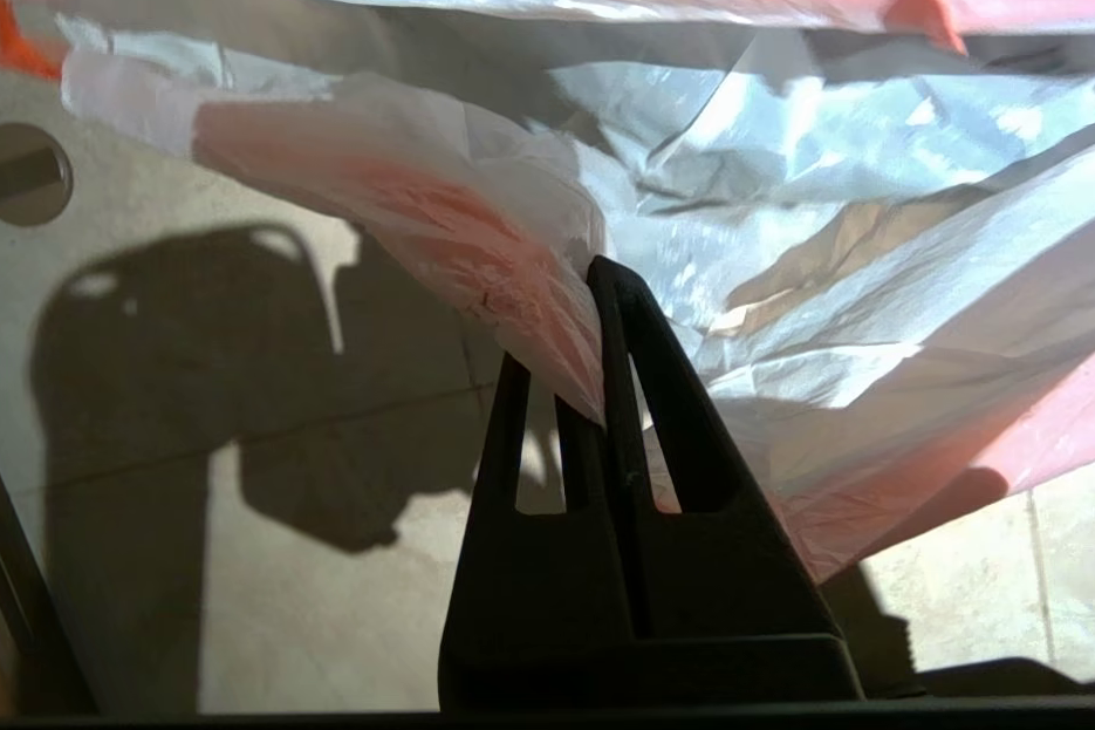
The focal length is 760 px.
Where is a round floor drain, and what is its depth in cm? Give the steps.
Location: (20, 163)
Edge pixels: (21, 123), (21, 225)
Size in pixels = 225 - 123 = 102 px
Real size ≈ 6.0 cm
Distance from the camera = focal length * real size / size in pixels = 760 * 6.0 / 102 = 44.7 cm
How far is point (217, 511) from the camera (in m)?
0.483
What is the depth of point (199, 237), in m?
0.453
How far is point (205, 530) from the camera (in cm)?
48.6
